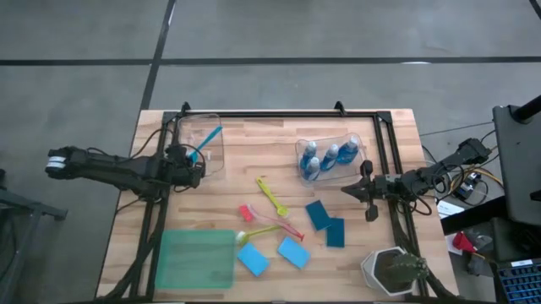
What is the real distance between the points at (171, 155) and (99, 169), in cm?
20.7
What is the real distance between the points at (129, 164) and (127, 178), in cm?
15.0
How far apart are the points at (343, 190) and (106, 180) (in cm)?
73.6
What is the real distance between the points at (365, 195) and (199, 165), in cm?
54.0
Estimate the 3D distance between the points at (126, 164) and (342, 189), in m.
0.644
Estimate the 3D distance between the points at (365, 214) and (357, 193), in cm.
7.4
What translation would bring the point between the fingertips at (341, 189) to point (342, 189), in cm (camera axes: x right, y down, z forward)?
0.1, -0.1, -0.6
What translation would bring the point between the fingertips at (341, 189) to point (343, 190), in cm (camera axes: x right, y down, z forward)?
0.3, 0.2, -0.7
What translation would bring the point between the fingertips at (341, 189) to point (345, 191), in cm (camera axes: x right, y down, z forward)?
0.9, 0.4, -0.7
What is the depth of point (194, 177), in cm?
82.5
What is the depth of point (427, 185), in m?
0.826
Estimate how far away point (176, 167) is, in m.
0.869
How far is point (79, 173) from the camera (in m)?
0.777
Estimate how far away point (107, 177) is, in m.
0.833
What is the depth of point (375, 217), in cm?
78.9
